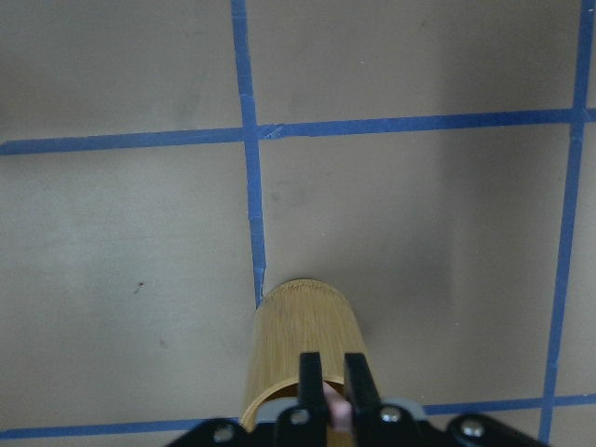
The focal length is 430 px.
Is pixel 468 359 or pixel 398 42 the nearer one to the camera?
pixel 398 42

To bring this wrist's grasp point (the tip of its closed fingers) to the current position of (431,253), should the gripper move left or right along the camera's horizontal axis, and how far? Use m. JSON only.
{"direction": "right", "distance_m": 0.087}

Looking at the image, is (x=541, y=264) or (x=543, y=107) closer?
(x=543, y=107)

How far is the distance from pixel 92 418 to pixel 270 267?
0.663ft

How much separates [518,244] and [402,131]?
0.415 feet

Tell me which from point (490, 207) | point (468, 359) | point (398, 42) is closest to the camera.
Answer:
point (398, 42)

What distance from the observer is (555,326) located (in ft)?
1.142

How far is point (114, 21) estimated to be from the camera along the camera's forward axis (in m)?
0.285

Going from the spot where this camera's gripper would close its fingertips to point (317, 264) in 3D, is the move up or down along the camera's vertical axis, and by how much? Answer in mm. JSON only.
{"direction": "up", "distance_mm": 26}

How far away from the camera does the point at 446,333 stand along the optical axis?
1.140 ft

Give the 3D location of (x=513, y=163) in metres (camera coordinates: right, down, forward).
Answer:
(0.153, -0.042, 0.314)

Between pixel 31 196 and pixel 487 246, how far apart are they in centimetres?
34.2

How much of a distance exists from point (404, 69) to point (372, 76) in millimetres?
22

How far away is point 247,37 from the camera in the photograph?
0.948 feet

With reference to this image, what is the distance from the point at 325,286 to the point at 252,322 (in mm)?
66

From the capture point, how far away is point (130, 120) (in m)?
0.301

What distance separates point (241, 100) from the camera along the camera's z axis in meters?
0.299

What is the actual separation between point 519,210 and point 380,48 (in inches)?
6.23

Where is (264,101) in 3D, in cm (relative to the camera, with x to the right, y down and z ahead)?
(-2.7, -8.3, 30.0)

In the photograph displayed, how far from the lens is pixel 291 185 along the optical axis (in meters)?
0.315

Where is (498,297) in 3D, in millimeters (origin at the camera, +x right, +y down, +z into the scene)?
(154, 61, 341)

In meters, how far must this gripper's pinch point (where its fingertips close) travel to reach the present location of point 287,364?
0.068

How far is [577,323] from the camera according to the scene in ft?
1.143

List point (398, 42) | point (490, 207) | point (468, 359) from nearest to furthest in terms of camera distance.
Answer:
point (398, 42), point (490, 207), point (468, 359)

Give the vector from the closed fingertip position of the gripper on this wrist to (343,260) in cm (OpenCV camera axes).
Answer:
(1.9, -3.0, 17.0)

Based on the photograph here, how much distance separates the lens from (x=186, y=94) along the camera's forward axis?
0.297 metres
